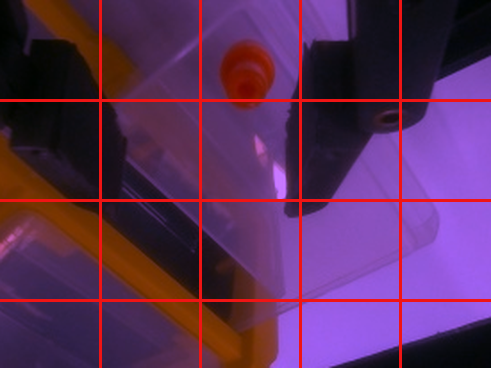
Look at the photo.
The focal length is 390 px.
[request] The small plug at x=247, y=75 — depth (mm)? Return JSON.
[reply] {"result_mm": 172}
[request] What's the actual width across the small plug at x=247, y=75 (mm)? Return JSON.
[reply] {"result_mm": 25}
